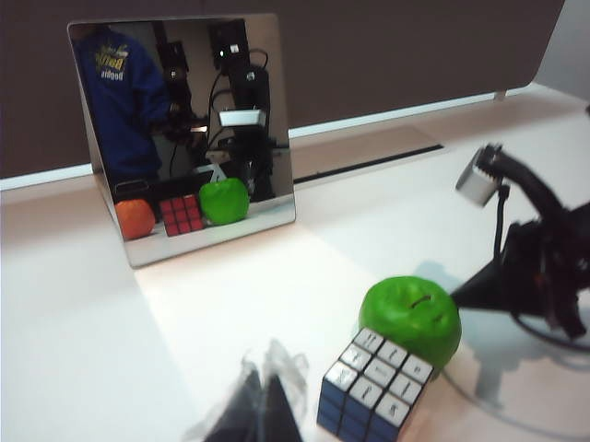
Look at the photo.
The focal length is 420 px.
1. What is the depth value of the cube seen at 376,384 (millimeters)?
approximately 274 mm
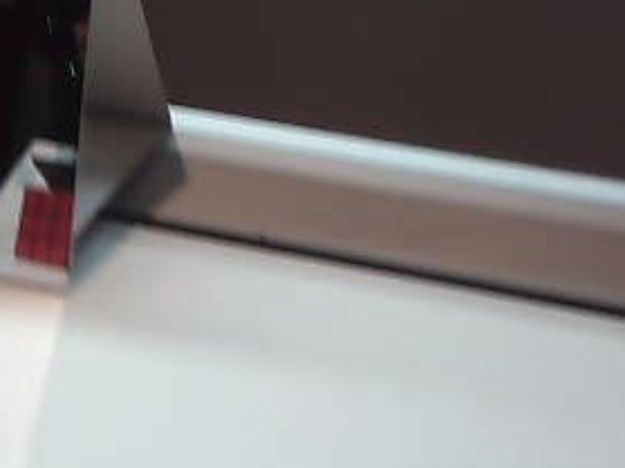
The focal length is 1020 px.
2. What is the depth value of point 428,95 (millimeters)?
approximately 696 mm
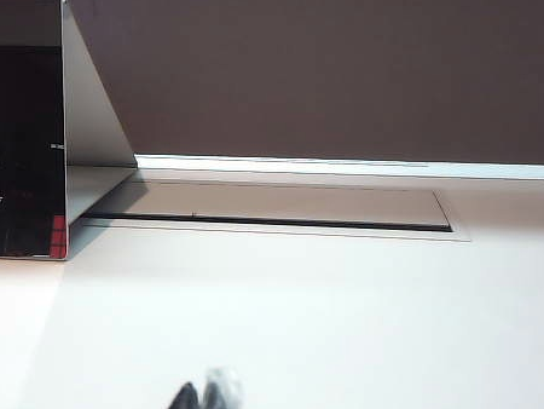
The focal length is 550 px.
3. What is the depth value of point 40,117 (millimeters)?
approximately 456 mm
